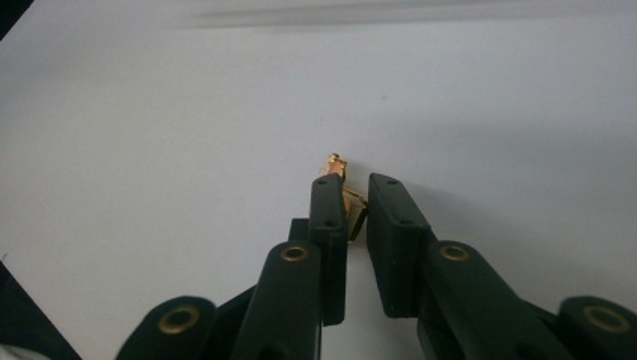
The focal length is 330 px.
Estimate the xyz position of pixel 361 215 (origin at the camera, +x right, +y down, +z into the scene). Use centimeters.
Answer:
(1.3, 1.1, 9.9)

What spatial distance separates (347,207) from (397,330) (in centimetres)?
4.2

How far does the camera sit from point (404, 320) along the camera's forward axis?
0.102 meters

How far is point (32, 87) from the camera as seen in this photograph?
0.335 metres

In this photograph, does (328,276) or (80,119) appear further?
(80,119)

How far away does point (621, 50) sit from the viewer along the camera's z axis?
0.108 meters

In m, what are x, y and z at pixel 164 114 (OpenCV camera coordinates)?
(-0.097, -0.041, 0.206)

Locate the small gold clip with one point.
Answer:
(344, 197)

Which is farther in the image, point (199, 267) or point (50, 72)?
point (50, 72)

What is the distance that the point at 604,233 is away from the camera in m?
0.091

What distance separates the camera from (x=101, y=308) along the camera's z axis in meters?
0.157

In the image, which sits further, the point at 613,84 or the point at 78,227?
the point at 78,227

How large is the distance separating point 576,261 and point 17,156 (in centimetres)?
37.9

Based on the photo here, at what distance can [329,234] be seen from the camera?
0.235ft

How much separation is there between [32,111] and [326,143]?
322 millimetres

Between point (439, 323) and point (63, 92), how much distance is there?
1.181 ft

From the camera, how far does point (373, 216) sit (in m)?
0.090

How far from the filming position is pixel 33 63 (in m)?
0.366
